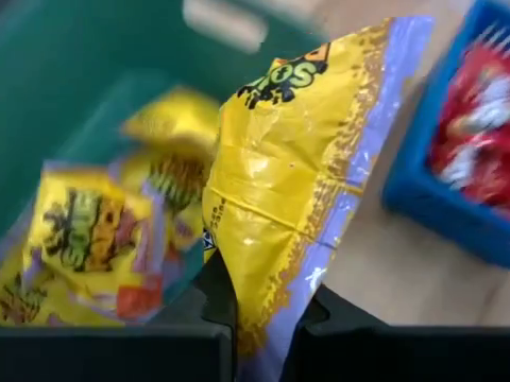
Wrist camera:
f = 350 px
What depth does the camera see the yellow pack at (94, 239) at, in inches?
About 6.0 inches from the camera.
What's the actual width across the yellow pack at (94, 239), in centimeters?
I'd estimate 5.9 centimeters.
